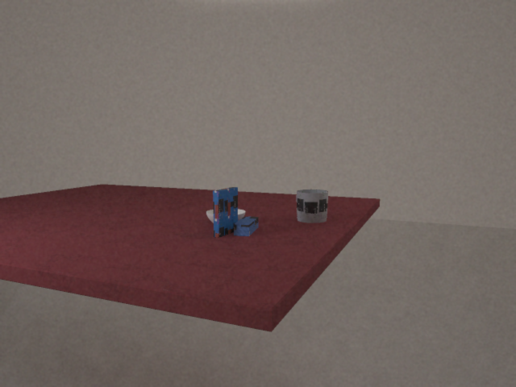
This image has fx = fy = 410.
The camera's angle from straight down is 82 degrees.
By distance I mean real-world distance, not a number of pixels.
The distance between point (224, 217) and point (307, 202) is 9.3 in.
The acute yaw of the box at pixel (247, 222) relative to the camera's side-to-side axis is 77 degrees.
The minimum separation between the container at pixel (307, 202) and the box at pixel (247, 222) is 4.9 in.
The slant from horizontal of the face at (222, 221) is 90 degrees.
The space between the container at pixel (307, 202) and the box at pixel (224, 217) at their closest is 7.1 in.
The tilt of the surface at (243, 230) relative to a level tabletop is 90 degrees.
